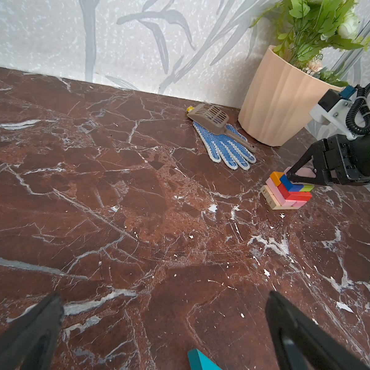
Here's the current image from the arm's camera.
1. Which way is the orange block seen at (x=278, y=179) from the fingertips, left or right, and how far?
23.6 cm to the right.
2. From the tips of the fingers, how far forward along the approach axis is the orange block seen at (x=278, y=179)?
31.5 cm.
